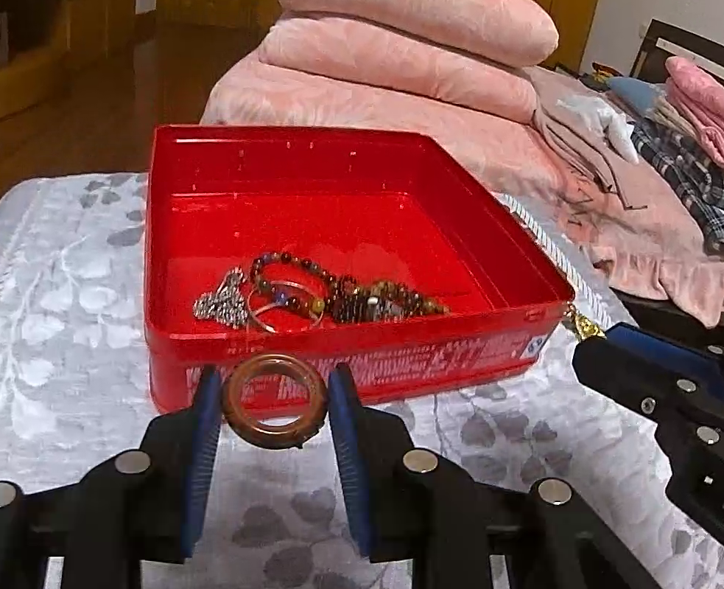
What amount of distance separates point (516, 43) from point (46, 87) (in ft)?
6.069

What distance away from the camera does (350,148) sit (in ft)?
1.286

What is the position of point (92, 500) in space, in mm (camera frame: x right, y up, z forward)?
(-44, -37, 62)

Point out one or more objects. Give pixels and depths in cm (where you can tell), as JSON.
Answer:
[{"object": "red tin box", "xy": [347, 358]}, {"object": "brown bangle", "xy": [275, 401]}, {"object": "beaded bracelet", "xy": [347, 288]}, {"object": "grey leaf-patterned cloth", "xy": [40, 347], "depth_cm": 21.4}, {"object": "thin metal ring", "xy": [273, 305]}]

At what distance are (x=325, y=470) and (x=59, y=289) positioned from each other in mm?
205

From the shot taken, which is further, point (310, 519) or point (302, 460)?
point (302, 460)

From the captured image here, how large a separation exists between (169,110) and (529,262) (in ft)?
5.945

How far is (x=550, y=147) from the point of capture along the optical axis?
89.7 cm

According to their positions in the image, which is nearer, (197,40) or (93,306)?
(93,306)

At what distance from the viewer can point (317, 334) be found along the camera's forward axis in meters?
0.193

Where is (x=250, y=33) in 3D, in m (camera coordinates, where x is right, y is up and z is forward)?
(-0.812, 2.054, 3.063)

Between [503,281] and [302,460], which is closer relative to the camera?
[302,460]

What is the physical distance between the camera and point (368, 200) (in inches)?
16.72

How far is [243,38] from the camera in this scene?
2892 mm

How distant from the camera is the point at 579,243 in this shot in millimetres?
866

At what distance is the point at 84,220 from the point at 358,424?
0.316 metres

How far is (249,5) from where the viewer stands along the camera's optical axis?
121.22 inches

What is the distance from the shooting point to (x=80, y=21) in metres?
1.590
